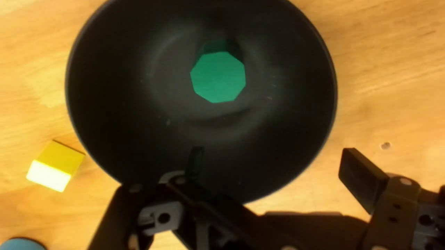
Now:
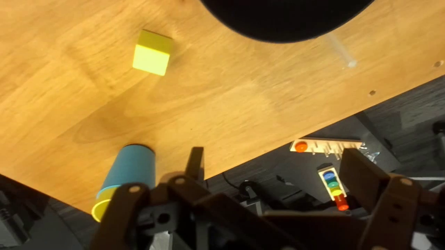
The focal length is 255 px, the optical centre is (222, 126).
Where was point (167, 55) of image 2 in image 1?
[69, 175]
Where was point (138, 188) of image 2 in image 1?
on the gripper
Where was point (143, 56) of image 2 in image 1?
[40, 171]
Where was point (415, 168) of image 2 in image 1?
out of view
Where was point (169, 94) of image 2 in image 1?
[75, 199]
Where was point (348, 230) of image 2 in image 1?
on the gripper
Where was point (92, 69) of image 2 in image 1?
out of view
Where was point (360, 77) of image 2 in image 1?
hidden
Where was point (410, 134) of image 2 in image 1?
hidden
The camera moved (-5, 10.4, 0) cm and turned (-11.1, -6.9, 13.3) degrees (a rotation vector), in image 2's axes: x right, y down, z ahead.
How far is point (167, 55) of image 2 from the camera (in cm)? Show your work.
In image 1: (69, 175)
Lens distortion: small
Corrected for the turn = (69, 175) rotated by (11.1, 6.9, -13.3) degrees = (120, 151)
Disparity in y = 151 - 55 = 96 px
Pixels from centre = 151 - 126 = 25 px
Depth = (focal length · move down - pixels from centre · move ahead) / disparity = (255 · 10.4 - 25 · 0) / 96 = (2652 - 0) / 96 = 2652 / 96 = 27.6 cm
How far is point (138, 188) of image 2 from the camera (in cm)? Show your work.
In image 1: it moves with the camera, so can't triangulate
Depth by eye ≈ 10.7 cm
